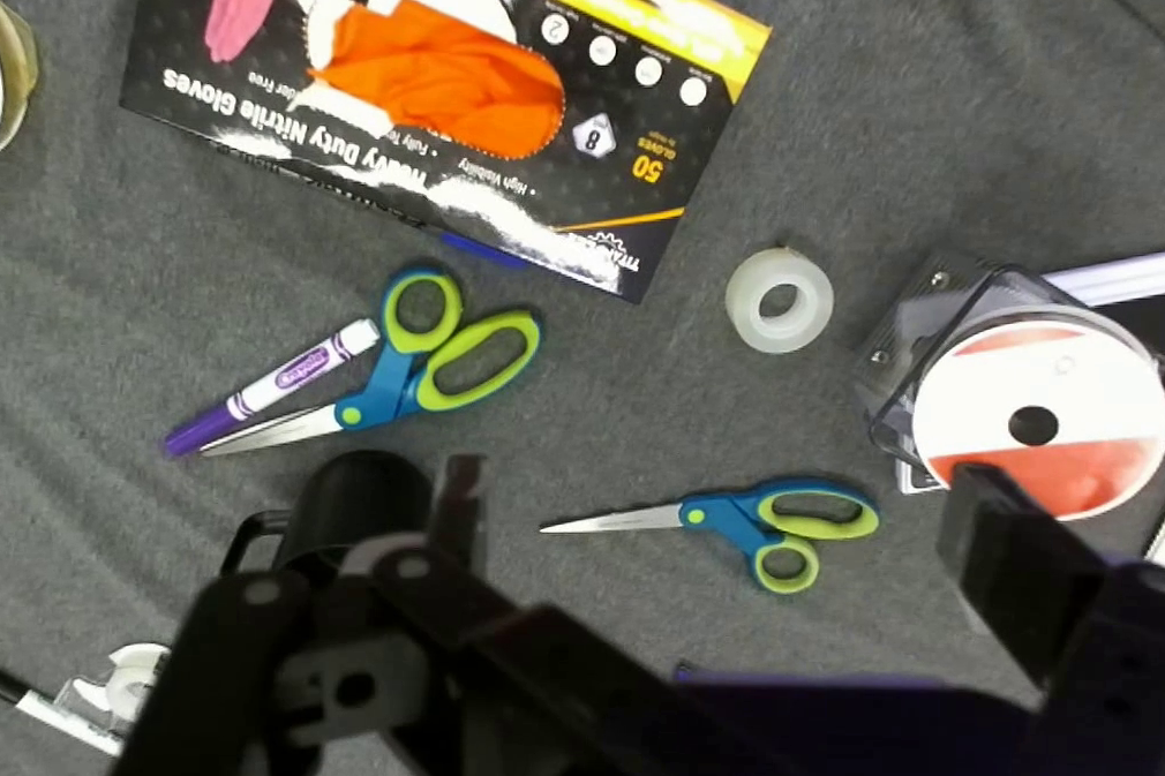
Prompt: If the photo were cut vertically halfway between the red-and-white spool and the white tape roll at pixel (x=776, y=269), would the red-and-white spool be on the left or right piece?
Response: right

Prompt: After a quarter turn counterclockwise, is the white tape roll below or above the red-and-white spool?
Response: below

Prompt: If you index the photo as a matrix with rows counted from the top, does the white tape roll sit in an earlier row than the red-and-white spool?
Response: yes

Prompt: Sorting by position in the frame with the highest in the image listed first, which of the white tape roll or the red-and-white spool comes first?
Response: the white tape roll

